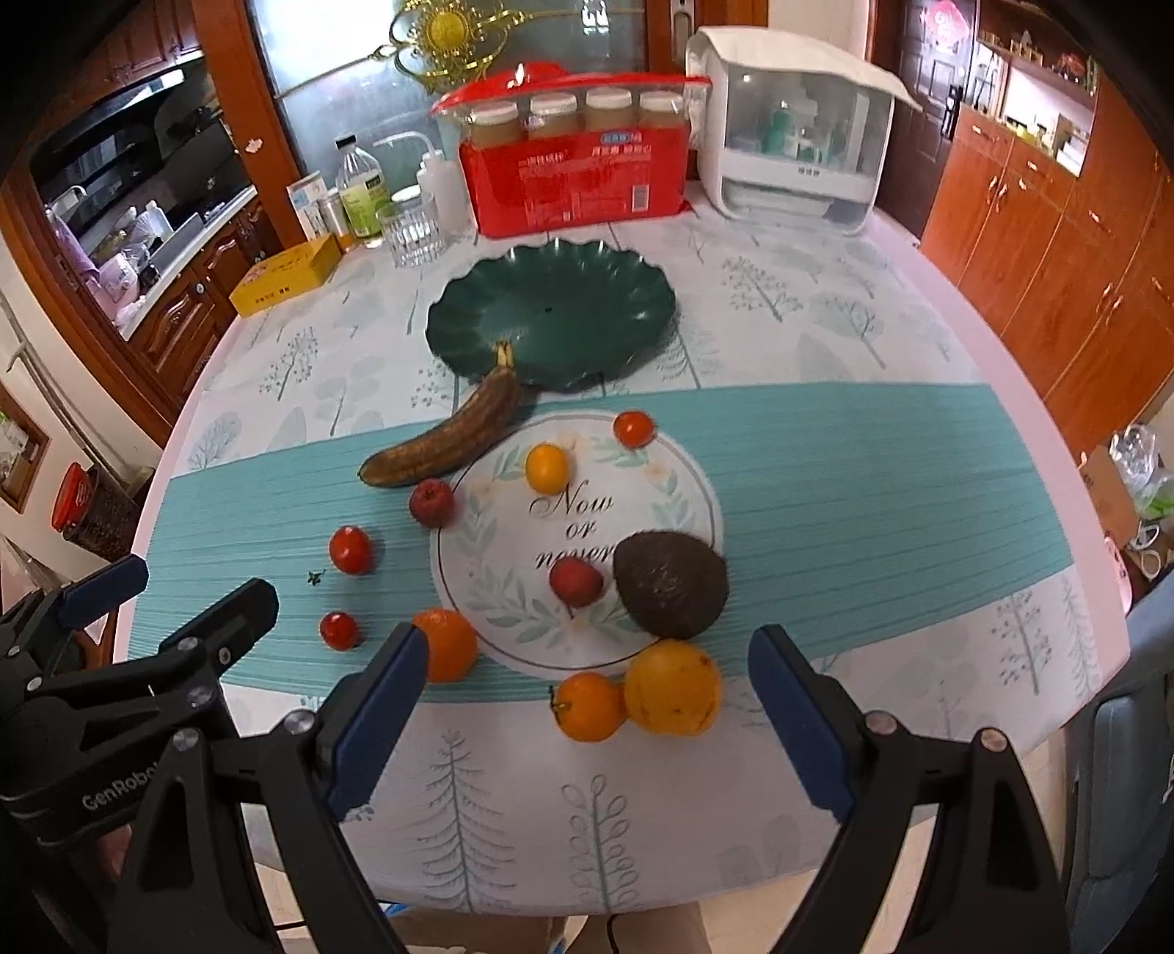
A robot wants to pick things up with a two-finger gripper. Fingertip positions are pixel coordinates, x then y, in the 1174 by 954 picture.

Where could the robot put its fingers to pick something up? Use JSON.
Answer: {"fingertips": [[337, 585], [379, 526]]}

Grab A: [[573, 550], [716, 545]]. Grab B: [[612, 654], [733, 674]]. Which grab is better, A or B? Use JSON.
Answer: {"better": "B", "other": "slips"}

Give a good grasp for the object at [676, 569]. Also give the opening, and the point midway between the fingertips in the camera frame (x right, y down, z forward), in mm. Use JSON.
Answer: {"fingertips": [[567, 658], [721, 659]], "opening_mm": 89, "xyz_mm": [32, 89, 243]}

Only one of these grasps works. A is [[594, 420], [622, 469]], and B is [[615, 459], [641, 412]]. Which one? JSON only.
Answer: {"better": "B", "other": "slips"}

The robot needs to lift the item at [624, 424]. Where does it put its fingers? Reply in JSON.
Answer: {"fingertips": [[623, 404], [645, 473]]}

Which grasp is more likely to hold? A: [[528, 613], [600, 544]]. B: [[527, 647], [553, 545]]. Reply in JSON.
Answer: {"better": "A", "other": "slips"}

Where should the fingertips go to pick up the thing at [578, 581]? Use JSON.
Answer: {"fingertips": [[572, 630], [583, 550]]}

